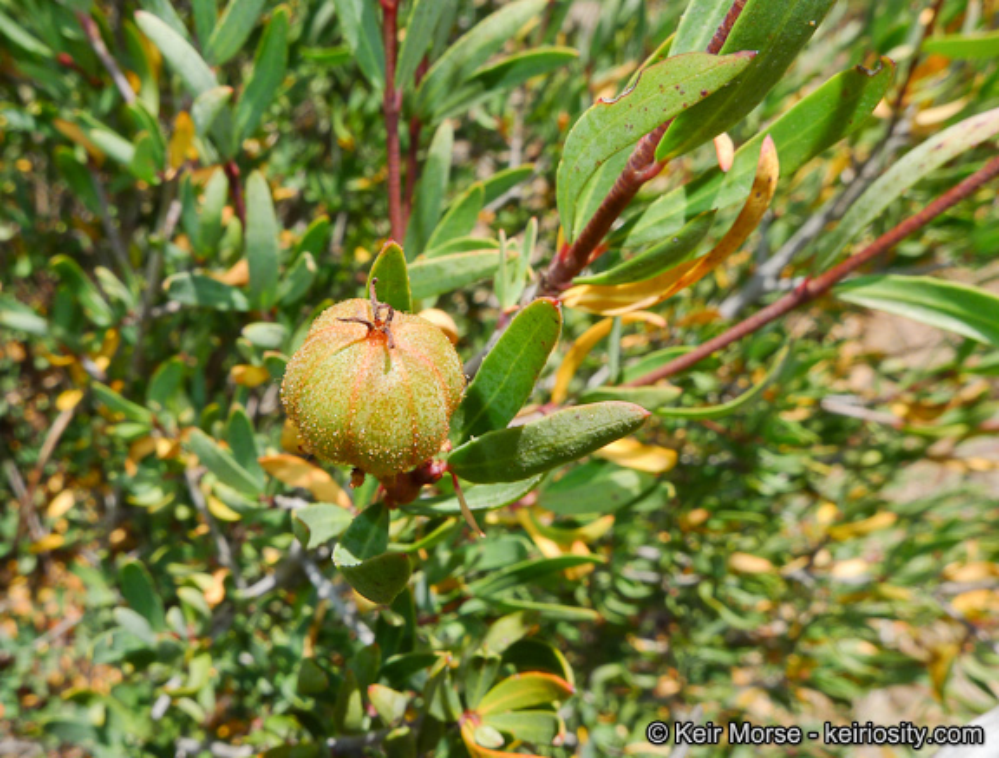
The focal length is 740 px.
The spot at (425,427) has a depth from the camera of 38 mm.
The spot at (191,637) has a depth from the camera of 81 mm.
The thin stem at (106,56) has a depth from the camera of 74 mm.
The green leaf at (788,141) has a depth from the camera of 43 mm.
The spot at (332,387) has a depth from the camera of 37 mm.
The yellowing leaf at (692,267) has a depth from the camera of 47 mm.
